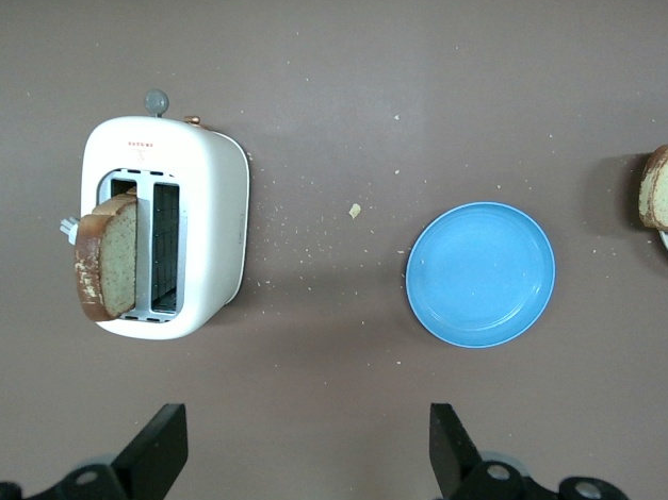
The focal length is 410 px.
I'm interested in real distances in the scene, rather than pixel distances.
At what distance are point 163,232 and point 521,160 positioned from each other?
1.473ft

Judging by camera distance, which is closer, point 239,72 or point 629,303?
point 239,72

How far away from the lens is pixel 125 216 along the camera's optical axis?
37.5cm

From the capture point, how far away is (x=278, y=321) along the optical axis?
1.901 ft

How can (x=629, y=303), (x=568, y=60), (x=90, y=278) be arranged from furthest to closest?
(x=629, y=303) → (x=568, y=60) → (x=90, y=278)

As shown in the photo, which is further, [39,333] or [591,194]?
[39,333]

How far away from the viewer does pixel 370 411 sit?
1.967ft

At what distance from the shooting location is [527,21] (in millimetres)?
514

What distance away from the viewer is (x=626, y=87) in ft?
1.72

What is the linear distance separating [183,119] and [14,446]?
552 millimetres

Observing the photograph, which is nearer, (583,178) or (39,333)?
(583,178)

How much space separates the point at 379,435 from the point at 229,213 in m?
0.40

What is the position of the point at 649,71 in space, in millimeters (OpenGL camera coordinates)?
(400, 226, -522)

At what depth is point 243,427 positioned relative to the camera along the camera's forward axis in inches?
23.86

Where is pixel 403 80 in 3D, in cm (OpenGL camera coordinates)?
(8.8, 21.6, -52.7)

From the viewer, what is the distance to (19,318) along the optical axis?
583mm

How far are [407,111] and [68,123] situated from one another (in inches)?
17.39

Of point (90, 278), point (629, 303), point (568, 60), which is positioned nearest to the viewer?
point (90, 278)

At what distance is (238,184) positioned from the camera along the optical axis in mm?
486

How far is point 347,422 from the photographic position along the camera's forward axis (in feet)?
1.98

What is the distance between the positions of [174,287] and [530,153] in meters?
0.48

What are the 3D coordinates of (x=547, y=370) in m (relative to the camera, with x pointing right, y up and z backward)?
(0.307, -0.174, -0.586)

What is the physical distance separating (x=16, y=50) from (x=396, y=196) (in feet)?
1.70
